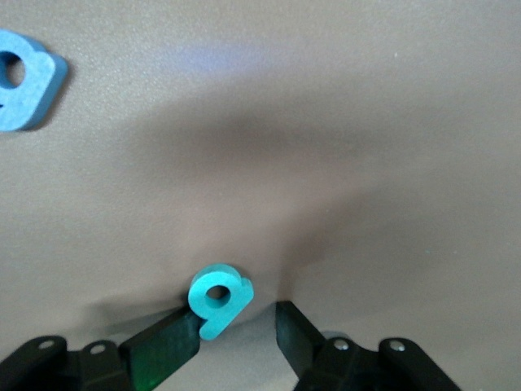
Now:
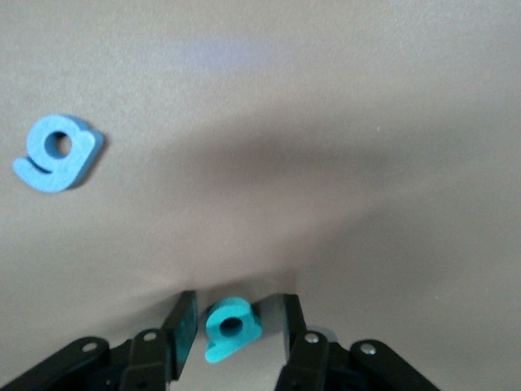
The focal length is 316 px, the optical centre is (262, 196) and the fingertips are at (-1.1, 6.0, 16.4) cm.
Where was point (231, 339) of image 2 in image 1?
[221, 309]
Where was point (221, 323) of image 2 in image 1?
[207, 292]
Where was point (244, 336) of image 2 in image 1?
[235, 303]
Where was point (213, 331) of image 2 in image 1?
[199, 304]
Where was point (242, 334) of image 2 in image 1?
[232, 302]
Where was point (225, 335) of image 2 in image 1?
[213, 306]
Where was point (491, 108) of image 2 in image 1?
out of view
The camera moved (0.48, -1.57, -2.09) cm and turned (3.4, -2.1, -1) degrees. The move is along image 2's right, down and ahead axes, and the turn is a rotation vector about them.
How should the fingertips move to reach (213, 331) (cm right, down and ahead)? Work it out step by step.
In image 1: (199, 304)
Lens distortion: too large to triangulate
Depth by eye ≈ 15.4 cm
Right of the camera = (x - centre x) * depth / focal length = (213 - 262) * 15.4 / 316 = -2.4 cm
Down from the camera = (y - centre y) * depth / focal length = (331 - 196) * 15.4 / 316 = 6.6 cm
From the fingertips = (right, down, depth) - fingertips = (-2.4, 6.6, 15.4) - (-1.1, 6.0, 16.4) = (-1.3, 0.6, -1.0) cm
If I closed now, would that point be between the fingertips? yes
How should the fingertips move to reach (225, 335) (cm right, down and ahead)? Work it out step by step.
In image 1: (213, 306)
Lens distortion: small
Corrected for the turn = (213, 306) rotated by (-3.4, 2.1, 1) degrees = (222, 326)
Disparity in y = 326 - 335 = -9 px, too small to triangulate
Depth by eye ≈ 15.6 cm
Right of the camera = (x - centre x) * depth / focal length = (225 - 262) * 15.6 / 316 = -1.8 cm
Down from the camera = (y - centre y) * depth / focal length = (335 - 196) * 15.6 / 316 = 6.9 cm
From the fingertips = (right, down, depth) - fingertips = (-1.8, 6.9, 15.6) - (-1.1, 6.0, 16.4) = (-0.7, 0.9, -0.8) cm
If I closed now, would that point be between the fingertips? yes
